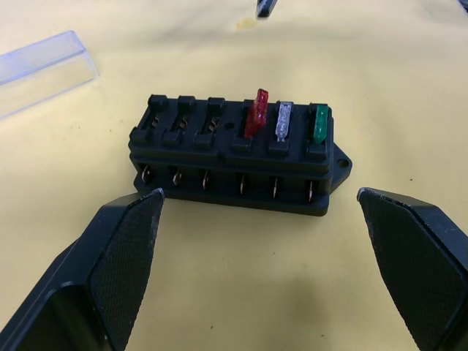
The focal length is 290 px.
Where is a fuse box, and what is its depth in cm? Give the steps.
Position in the image: (195, 149)
Edge pixels: (130, 133), (350, 160)
Size in the image = √((350 - 130)² + (160 - 133)²) = 222 px
Real size ≈ 10.6 cm
Distance from the camera = focal length · real size / size in the image = 290 · 10.6 / 222 = 13.8 cm
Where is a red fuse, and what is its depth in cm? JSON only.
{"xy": [256, 122], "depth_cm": 12.5}
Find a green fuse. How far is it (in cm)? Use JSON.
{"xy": [322, 109], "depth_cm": 12.7}
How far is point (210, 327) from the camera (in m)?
0.104
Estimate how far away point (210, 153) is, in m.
0.124
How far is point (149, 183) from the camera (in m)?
0.143
